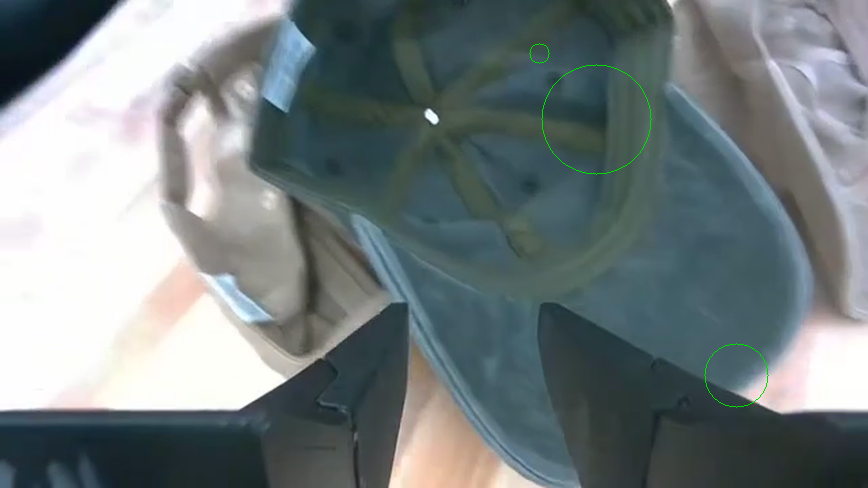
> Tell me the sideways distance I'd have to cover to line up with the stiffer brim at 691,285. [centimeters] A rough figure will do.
Measured sideways from the fingers, the position of the stiffer brim at 691,285 is 10 cm to the right.
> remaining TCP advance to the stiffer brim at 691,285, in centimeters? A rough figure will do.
Moving straight along its axis, the tool tip reaches the level of the stiffer brim at 691,285 after 8 cm.
